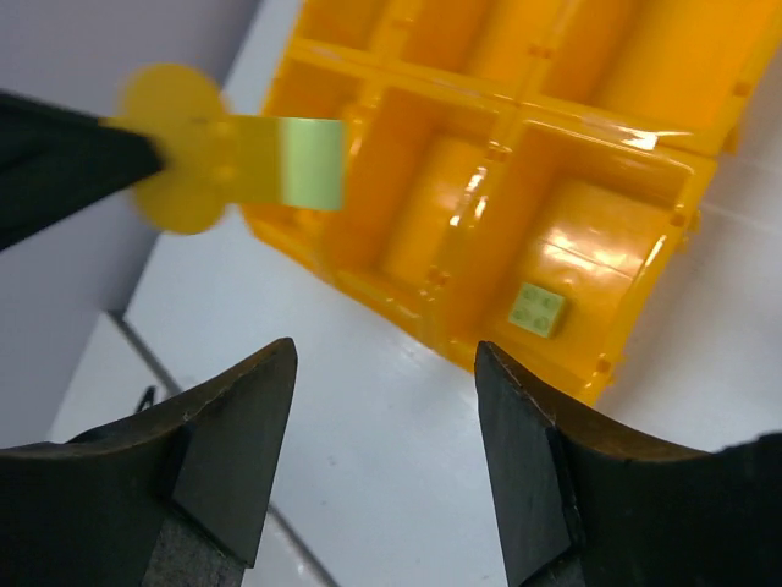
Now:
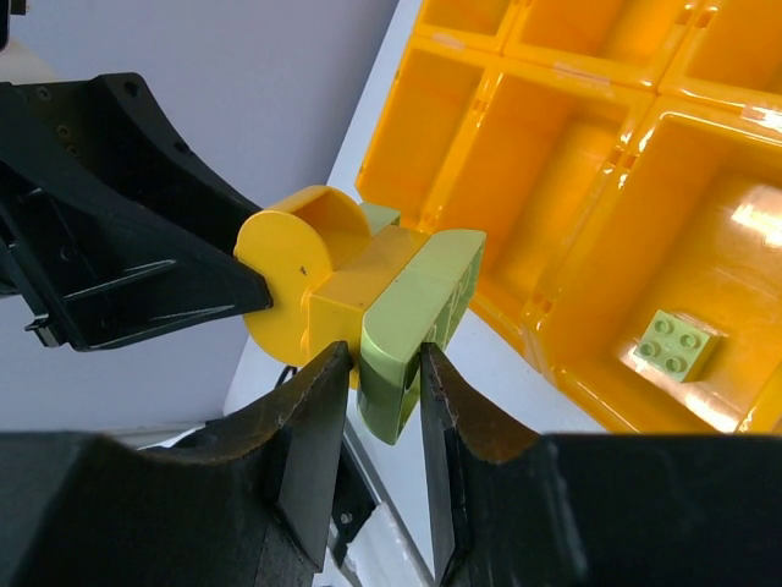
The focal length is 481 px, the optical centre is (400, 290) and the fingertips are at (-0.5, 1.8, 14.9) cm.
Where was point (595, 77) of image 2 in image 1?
[468, 91]
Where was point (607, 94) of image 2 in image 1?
[479, 105]
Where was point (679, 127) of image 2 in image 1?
[536, 133]
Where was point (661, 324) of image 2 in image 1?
[527, 293]
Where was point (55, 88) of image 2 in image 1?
out of view
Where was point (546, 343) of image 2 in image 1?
[443, 316]
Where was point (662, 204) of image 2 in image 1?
[522, 196]
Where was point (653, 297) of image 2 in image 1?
[515, 274]
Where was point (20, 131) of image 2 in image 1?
out of view
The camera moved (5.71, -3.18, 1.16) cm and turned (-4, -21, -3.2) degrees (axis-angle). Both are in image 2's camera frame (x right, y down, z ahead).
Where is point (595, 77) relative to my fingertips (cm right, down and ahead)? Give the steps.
Same point in image 1: (468, 91)
Lens distortion: small
Without the rotation = (468, 91) rotated by (4, 21, 3.2) degrees = (688, 29)
Disparity in x = 688 − 595 = 93 px
Pixels from centre = 688 − 400 = 288 px
Depth = (focal length × move right − pixels from centre × move ahead) ÷ disparity = (481 × 5.71 − 288 × 1.16) ÷ 93 = (2746.51 − 334.08) ÷ 93 = 2412.43 ÷ 93 = 25.9 cm
Right of the camera ≈ 10.7 cm
Down from the camera ≈ -11.6 cm
Offset = (right, down, depth) − fingertips = (10.7, -11.6, 25.9) − (-0.5, 1.8, 14.9) = (11.2, -13.4, 11.0) cm
Between the fingers? no
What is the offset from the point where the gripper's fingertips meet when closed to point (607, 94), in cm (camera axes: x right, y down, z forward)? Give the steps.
Same point in image 1: (479, 105)
Lens distortion: small
Without the rotation = (479, 105) rotated by (4, 21, 3.2) degrees = (702, 44)
Disparity in x = 702 − 607 = 95 px
Pixels from centre = 702 − 400 = 302 px
Depth = (focal length × move right − pixels from centre × move ahead) ÷ disparity = (481 × 5.71 − 302 × 1.16) ÷ 95 = (2746.51 − 350.32) ÷ 95 = 2396.19 ÷ 95 = 25.2 cm
Right of the camera = (x − centre x) × depth ÷ focal length = (607 − 400) × 25.2 ÷ 481 = 10.8 cm
Down from the camera = (y − centre y) × depth ÷ focal length = (94 − 290) × 25.2 ÷ 481 = -10.3 cm
Offset = (right, down, depth) − fingertips = (10.8, -10.3, 25.2) − (-0.5, 1.8, 14.9) = (11.3, -12.1, 10.3) cm
Between the fingers? no
